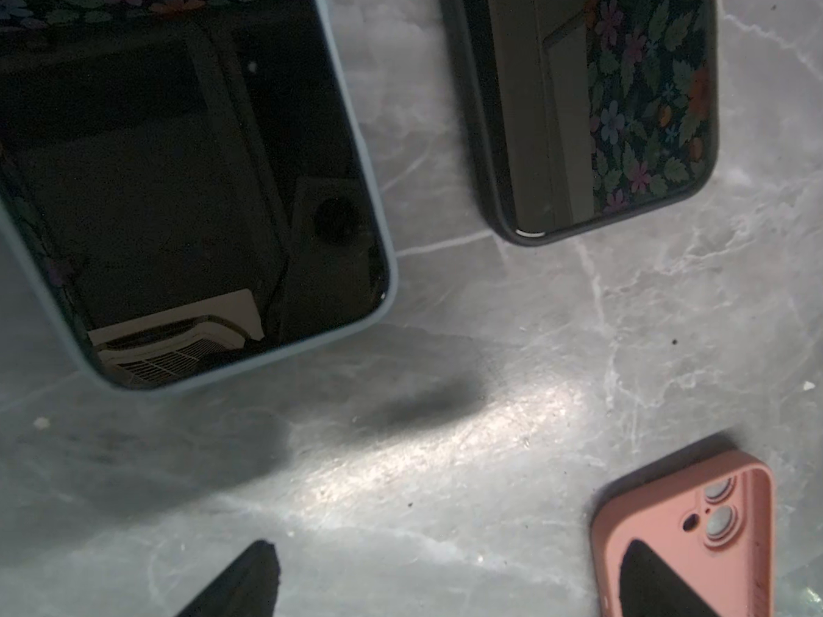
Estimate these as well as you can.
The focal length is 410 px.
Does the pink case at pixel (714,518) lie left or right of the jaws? Right.
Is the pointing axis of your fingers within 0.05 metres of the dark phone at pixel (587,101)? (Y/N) N.
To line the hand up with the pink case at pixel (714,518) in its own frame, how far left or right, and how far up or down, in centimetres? Right 11.0 centimetres, down 5.2 centimetres.
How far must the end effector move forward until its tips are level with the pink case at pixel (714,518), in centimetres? Approximately 5.5 centimetres.
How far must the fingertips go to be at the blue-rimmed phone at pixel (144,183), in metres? Approximately 0.104 metres.
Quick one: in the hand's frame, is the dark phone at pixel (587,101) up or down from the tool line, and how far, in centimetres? Up 9.1 centimetres.
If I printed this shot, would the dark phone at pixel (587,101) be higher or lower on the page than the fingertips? Higher.
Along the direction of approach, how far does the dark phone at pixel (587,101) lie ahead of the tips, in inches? Approximately 2.5 inches.
